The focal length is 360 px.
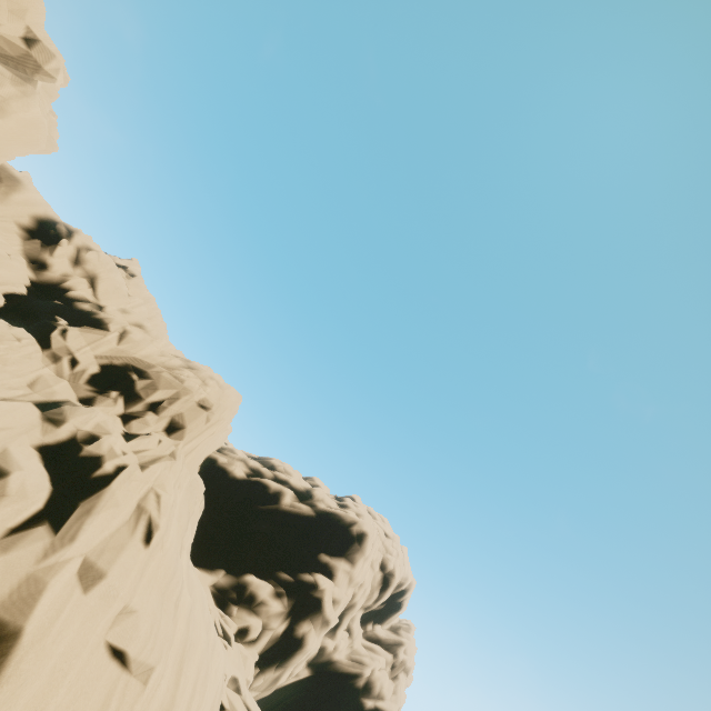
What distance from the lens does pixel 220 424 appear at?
847 inches

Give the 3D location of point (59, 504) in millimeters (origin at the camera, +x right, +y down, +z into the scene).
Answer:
(-8465, 4272, 10164)

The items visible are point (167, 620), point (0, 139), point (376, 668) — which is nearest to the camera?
point (167, 620)

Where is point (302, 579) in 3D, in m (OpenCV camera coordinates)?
(-3.77, 16.01, 25.42)

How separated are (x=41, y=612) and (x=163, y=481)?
232 inches

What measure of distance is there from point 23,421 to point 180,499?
21.6 feet

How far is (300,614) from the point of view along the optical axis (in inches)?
966

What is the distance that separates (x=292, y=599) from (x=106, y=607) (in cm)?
1861

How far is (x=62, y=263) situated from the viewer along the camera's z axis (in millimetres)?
23719

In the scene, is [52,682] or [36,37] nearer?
[52,682]

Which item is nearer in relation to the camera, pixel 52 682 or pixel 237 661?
pixel 52 682

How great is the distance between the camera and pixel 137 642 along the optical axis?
9.26 metres

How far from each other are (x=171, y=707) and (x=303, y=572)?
56.7ft

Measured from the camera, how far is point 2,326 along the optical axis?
15.1 metres

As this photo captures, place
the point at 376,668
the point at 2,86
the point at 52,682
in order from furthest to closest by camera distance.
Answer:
the point at 376,668
the point at 2,86
the point at 52,682

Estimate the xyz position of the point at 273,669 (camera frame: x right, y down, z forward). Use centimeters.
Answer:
(-536, 2059, 2333)

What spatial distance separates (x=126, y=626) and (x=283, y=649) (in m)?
19.1

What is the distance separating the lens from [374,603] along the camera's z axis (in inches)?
1339

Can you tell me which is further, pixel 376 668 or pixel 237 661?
pixel 376 668

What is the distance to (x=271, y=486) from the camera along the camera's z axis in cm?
2927

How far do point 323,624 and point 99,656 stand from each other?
2124 centimetres

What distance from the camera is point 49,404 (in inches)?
537

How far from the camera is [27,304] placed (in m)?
19.4
